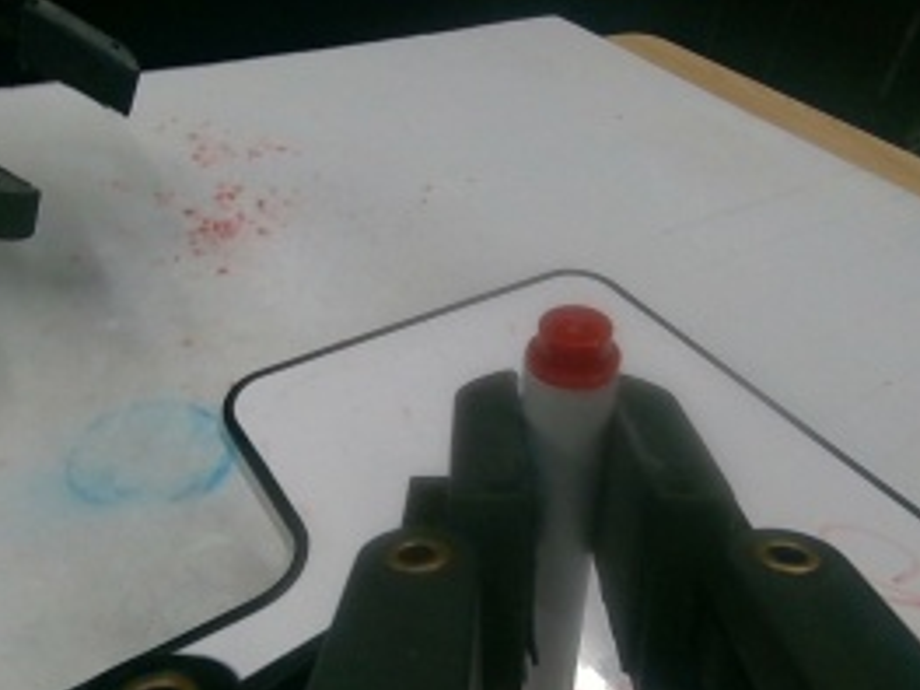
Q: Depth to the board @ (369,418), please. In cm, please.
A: 24.2 cm
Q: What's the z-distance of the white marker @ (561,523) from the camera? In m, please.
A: 0.095 m
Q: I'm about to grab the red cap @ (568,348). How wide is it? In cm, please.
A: 1.0 cm
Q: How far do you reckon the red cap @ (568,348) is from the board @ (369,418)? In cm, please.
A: 16.1 cm
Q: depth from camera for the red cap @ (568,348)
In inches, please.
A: 3.5 in
